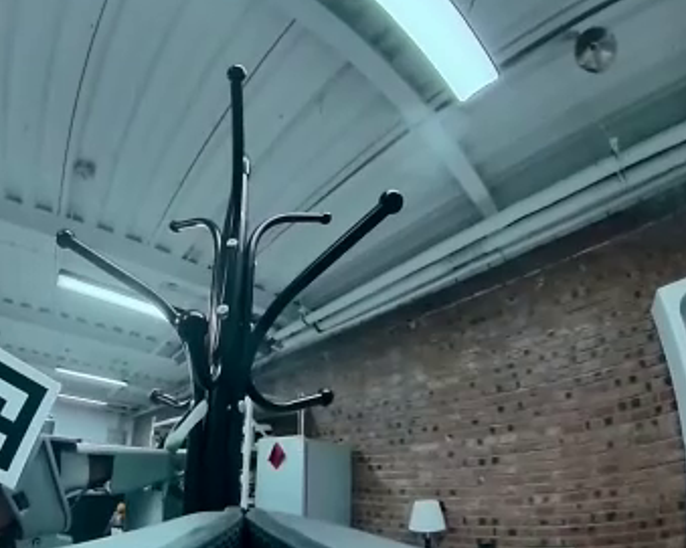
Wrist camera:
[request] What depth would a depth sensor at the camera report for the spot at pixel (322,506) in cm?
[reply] 171cm
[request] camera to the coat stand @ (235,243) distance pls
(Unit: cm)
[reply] 35cm
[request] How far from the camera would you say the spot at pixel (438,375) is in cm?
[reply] 209cm
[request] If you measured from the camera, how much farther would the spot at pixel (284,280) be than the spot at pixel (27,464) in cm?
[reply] 268cm
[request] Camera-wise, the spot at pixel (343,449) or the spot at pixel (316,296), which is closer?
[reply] the spot at pixel (343,449)
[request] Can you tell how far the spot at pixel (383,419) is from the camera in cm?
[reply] 218cm
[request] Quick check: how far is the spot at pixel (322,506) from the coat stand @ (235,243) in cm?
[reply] 209cm
